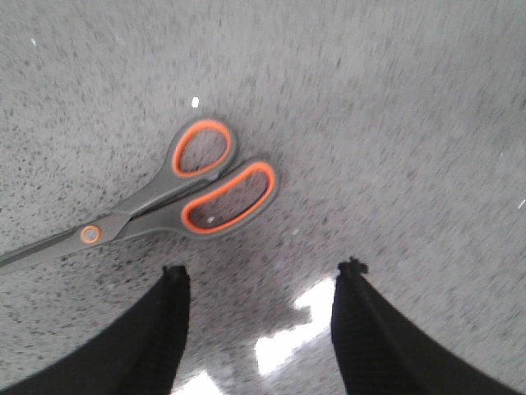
**How big is the sideways gap from the hand to the scissors, and which way? I need it in m. No need to be exact.**
0.07 m to the left.

**Where along the depth axis is the scissors, counting from the camera? I need it in m. No need to be exact.**
0.26 m.

